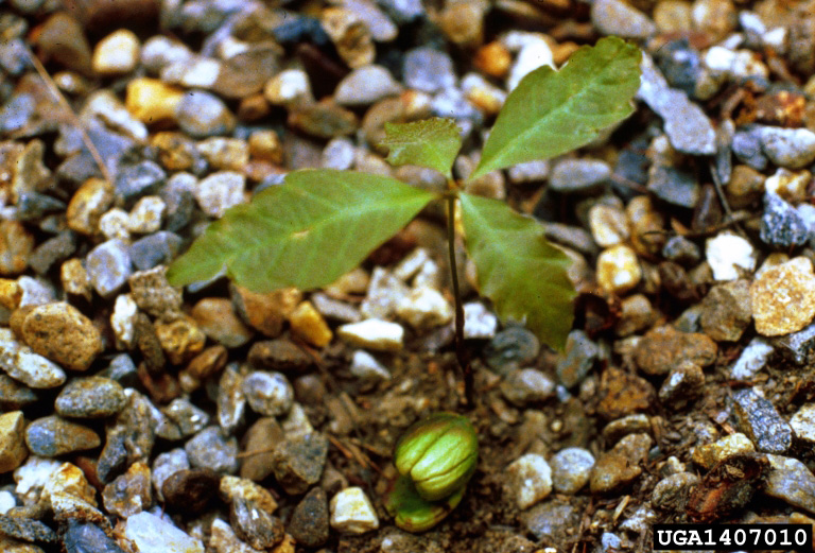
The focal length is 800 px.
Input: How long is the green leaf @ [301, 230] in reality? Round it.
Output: I'd say 6cm.
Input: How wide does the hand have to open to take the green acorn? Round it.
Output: Somewhere near 2cm.
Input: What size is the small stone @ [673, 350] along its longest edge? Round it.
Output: It's 2cm long.
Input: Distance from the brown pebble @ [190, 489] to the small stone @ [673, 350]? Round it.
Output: It's about 13cm.
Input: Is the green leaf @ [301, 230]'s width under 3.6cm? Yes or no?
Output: Yes.
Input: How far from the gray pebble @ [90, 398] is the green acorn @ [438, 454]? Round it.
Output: About 9cm.
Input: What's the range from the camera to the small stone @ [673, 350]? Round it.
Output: Roughly 21cm.
